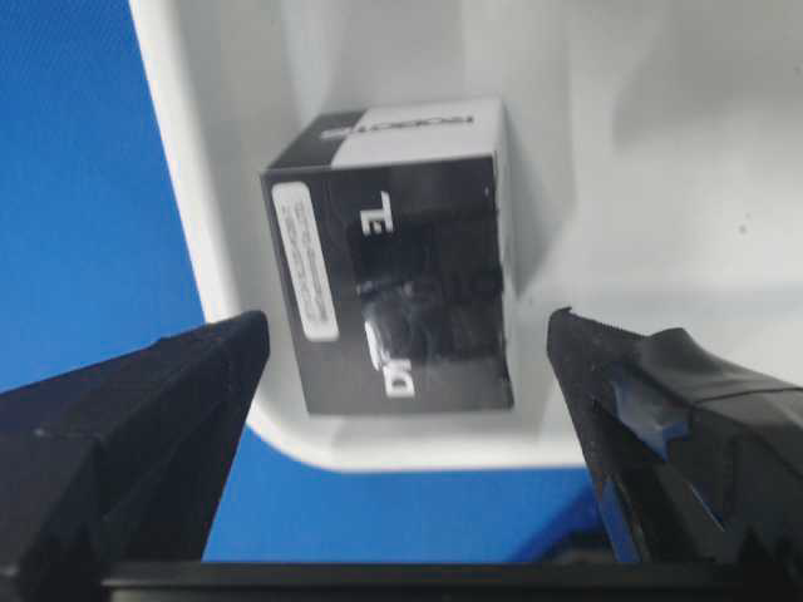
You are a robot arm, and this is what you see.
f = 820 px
The maximum extent of the box at <395, 257> is roughly 0.073m.
The box at <395, 257> has a depth from the camera of 0.163m.
The width across the box at <395, 257> works out to 0.046m.
